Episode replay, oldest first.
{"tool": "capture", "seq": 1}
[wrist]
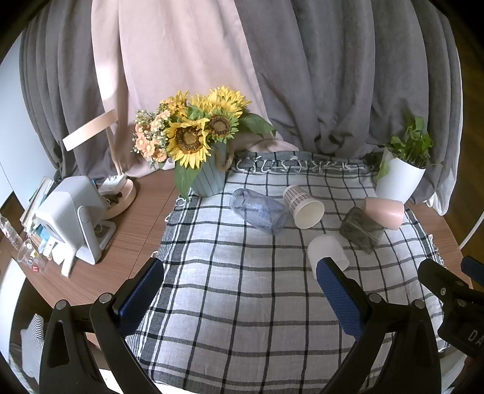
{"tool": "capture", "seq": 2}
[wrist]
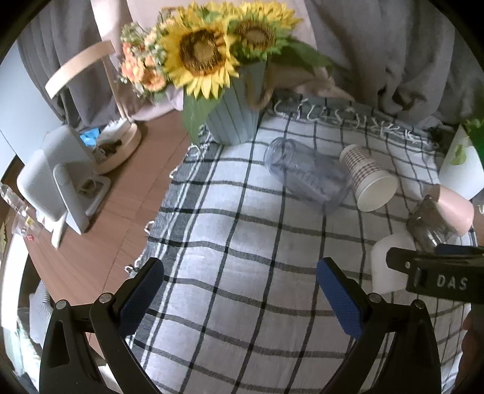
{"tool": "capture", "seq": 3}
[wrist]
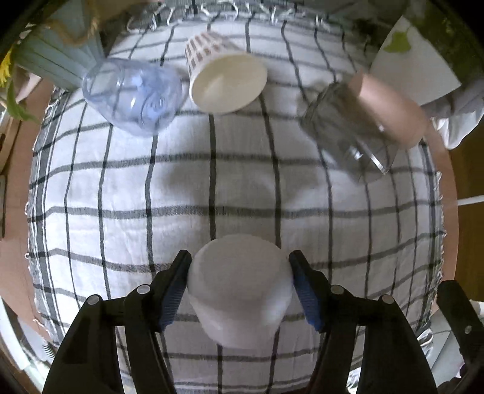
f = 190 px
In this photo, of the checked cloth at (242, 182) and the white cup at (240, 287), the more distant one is the checked cloth.
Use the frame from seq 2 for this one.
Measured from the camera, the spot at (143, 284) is 7.8 cm away.
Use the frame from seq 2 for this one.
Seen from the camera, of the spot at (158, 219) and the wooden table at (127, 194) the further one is the wooden table at (127, 194).
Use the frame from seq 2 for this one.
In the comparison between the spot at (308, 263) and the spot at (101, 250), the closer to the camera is the spot at (308, 263).
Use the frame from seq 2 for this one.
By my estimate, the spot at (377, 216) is 23.2 cm from the camera.
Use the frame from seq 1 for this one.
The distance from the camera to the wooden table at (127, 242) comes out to 40.5 cm.
